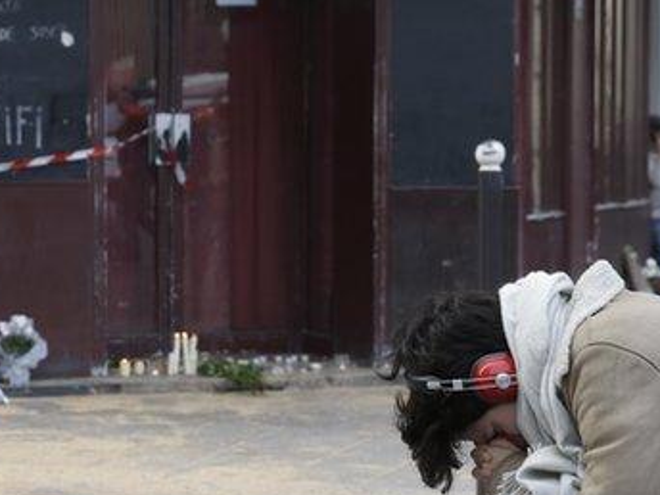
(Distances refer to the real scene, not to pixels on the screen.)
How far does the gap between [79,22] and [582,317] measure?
8763 mm

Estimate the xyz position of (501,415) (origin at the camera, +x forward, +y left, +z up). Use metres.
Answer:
(4.64, -0.32, -0.32)

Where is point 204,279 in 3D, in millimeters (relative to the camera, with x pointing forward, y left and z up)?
(14321, 742, -188)

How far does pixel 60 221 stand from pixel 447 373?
28.3 feet

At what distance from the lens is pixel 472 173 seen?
14.3 m

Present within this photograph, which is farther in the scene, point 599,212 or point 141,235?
point 599,212

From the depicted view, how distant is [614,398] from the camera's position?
4.48 metres

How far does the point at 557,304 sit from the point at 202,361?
9.14 m

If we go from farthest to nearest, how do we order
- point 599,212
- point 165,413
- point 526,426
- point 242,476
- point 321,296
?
point 599,212, point 321,296, point 165,413, point 242,476, point 526,426

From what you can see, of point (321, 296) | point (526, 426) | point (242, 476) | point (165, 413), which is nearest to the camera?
point (526, 426)

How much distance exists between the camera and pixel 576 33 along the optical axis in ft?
55.0

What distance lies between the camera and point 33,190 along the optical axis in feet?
42.6

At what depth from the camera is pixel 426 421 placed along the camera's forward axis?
464cm

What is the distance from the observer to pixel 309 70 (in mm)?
14435

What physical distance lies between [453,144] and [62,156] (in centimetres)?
260

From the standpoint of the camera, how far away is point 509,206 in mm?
14428

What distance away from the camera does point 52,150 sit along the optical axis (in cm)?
1299

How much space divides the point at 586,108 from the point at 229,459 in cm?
714

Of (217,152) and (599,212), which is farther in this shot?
(599,212)

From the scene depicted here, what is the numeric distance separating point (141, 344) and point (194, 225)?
0.80m

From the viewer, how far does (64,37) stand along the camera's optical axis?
13.0 m

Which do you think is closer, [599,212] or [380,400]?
[380,400]

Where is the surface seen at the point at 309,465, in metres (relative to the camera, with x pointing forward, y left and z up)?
(10.50, 0.09, -0.94)
